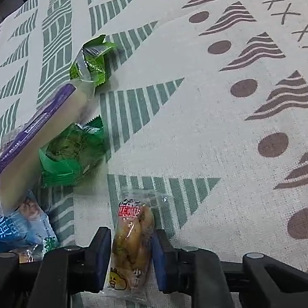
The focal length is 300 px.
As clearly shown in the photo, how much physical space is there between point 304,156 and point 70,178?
133 mm

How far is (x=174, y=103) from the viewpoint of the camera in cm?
20.3

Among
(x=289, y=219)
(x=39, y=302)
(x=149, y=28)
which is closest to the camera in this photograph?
(x=39, y=302)

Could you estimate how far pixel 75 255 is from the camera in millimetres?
94

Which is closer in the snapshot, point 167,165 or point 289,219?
point 289,219

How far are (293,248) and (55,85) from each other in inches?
10.32

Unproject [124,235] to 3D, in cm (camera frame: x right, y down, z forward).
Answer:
(-1.3, 3.7, 13.2)

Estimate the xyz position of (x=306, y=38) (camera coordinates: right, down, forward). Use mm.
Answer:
(102, -76, 171)

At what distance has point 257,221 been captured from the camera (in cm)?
13.8

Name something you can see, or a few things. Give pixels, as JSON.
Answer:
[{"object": "small clear yellow snack pack", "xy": [131, 252]}]

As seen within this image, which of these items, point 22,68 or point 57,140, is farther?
point 22,68

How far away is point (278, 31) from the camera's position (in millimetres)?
186

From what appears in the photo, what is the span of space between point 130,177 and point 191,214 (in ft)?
0.166

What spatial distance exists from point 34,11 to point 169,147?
1.407 feet

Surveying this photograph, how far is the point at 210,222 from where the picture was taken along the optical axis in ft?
0.496

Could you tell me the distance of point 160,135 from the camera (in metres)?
0.196

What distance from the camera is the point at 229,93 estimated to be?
0.184 meters

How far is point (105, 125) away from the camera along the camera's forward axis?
22.6 centimetres
